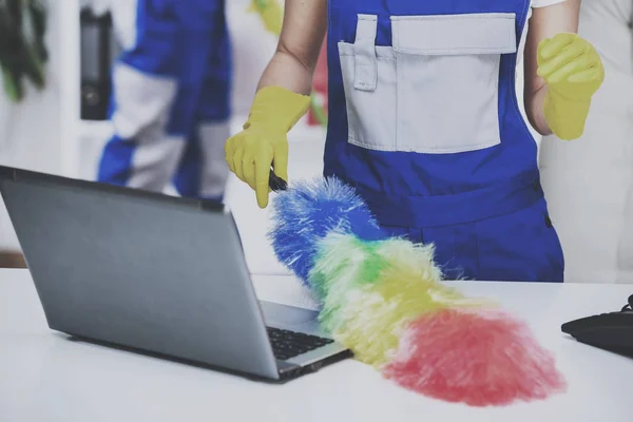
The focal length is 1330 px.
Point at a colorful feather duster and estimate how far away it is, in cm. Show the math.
Position in the image: (404, 305)
Opposite edges: (273, 206), (543, 398)
Size in the image = √((543 − 273)² + (398 − 206)²) = 331 px
Real size ≈ 39.5 cm
Distance from the camera = focal length × real size / size in the image = 1330 × 39.5 / 331 = 158.7 cm
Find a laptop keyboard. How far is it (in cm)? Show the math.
Position in the image: (293, 343)
Opposite edges: (270, 342), (332, 342)
Size in the image = 332 − 270 = 62 px
Real size ≈ 7.5 cm
Distance from the camera = focal length × real size / size in the image = 1330 × 7.5 / 62 = 160.9 cm
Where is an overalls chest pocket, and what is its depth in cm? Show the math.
Position in the image: (427, 82)
Opposite edges: (347, 106), (516, 49)
Size in the image = √((516 − 347)² + (106 − 49)²) = 178 px
Real size ≈ 28.4 cm
Distance from the camera = focal length × real size / size in the image = 1330 × 28.4 / 178 = 212.2 cm
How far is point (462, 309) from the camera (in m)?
1.570
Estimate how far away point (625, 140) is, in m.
2.906
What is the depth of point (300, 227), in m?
1.739
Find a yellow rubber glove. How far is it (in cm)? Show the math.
Position in the image: (265, 138)
Opposite edges: (248, 184), (285, 89)
Size in the image = √((285 − 248)² + (184 − 89)²) = 102 px
Real size ≈ 15.8 cm
Distance from the camera = focal length × real size / size in the image = 1330 × 15.8 / 102 = 206.0 cm
